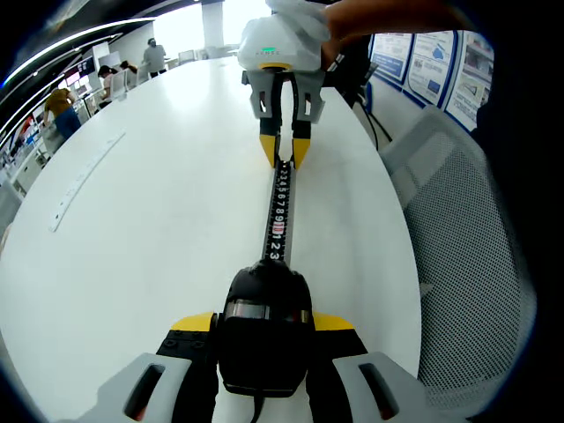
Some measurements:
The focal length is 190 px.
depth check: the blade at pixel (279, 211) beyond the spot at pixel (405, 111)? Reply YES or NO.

NO

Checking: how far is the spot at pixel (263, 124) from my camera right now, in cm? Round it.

21 cm

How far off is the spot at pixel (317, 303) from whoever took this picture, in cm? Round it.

16 cm

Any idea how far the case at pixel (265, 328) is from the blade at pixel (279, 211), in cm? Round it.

14 cm

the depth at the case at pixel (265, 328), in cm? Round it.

7 cm

